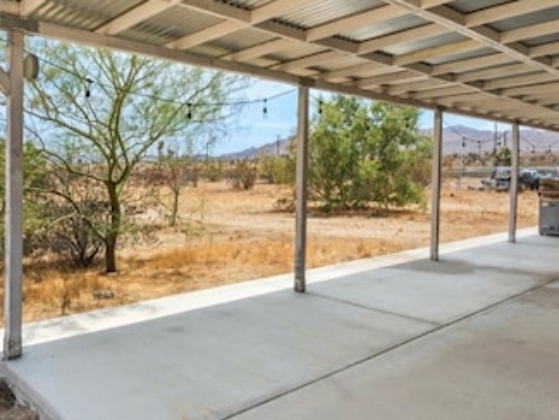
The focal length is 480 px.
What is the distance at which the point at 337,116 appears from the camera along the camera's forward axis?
1766 centimetres

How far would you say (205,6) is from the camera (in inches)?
122

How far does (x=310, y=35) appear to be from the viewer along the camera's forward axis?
3940mm

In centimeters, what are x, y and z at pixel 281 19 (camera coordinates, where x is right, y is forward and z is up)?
(0, 367, 149)

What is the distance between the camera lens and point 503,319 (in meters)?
4.77

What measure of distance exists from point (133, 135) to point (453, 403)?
5.30 metres

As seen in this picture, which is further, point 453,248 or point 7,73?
point 453,248

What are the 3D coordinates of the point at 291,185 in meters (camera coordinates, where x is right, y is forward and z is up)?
(0.31, 18.00, 0.98)

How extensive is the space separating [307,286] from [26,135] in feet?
13.1

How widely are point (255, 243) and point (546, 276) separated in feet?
16.6

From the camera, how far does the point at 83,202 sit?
6595mm

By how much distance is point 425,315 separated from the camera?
4732mm

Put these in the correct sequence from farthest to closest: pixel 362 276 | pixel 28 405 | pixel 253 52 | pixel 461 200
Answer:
pixel 461 200
pixel 362 276
pixel 253 52
pixel 28 405

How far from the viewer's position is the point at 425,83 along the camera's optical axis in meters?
6.17

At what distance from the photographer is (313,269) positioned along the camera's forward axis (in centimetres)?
689

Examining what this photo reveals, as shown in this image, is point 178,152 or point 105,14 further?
point 178,152

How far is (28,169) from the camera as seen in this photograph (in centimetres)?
592

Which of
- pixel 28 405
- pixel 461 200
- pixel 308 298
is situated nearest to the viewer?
pixel 28 405

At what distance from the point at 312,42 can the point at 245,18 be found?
0.78m

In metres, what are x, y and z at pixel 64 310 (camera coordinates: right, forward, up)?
(-2.38, 5.04, -1.11)

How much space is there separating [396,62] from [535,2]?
5.22 ft

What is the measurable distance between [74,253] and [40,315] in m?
2.48
